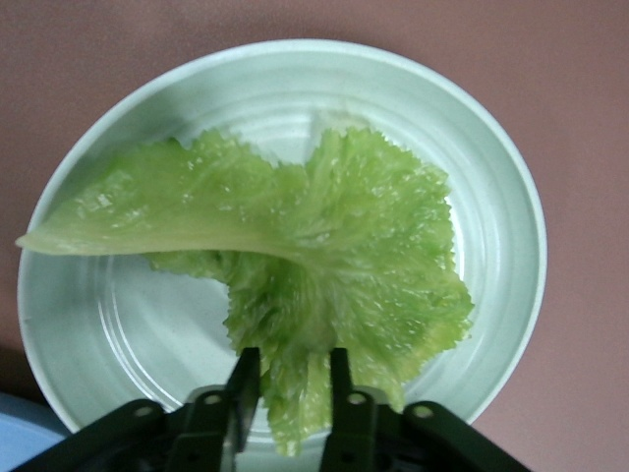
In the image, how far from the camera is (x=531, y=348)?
211mm

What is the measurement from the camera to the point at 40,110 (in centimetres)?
13.0

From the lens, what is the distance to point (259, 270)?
142 millimetres

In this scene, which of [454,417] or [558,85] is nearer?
[454,417]

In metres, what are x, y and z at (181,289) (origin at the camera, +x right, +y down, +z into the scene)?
(-0.054, 0.020, 0.152)

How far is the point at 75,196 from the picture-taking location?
118 mm

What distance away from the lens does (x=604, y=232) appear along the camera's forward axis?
0.192m

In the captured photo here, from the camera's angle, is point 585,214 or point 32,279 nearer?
point 32,279

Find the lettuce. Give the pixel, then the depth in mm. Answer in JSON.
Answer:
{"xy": [343, 236], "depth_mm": 138}

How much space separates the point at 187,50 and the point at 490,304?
16.1 cm

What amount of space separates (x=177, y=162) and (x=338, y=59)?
0.061m

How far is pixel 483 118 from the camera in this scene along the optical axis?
0.128 m

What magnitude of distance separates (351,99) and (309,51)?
0.027 metres

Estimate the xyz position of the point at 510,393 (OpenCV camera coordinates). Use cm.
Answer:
(11.3, 9.0, 22.0)

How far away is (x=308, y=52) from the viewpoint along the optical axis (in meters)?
0.113

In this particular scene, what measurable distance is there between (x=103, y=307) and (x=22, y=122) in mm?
70

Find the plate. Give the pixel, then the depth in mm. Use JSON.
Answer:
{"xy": [490, 177], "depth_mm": 147}

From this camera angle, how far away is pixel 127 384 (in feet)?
0.511

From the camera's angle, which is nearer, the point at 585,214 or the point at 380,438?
the point at 380,438
